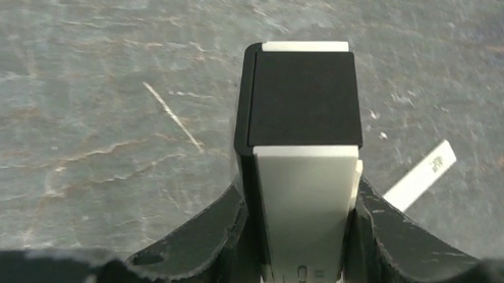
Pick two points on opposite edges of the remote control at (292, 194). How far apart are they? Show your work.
Actual span: about 2.3 cm
Endpoints: (244, 194), (355, 194)
Span in pixels = 355 - 244 = 111 px
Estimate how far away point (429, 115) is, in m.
0.535
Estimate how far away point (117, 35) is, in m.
0.334
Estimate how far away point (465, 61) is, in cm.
61.0
